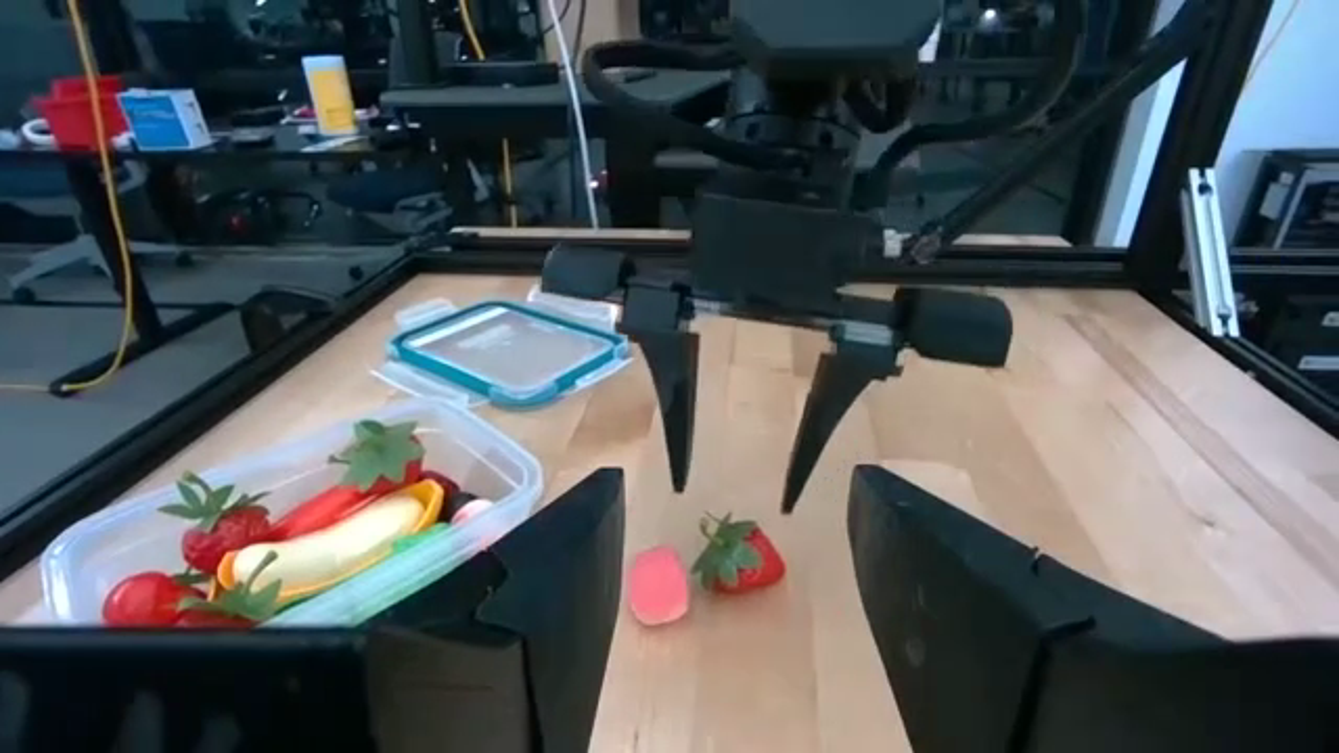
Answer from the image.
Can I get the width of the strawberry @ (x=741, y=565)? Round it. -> 4 centimetres.
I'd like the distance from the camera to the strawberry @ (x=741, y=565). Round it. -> 29 centimetres.
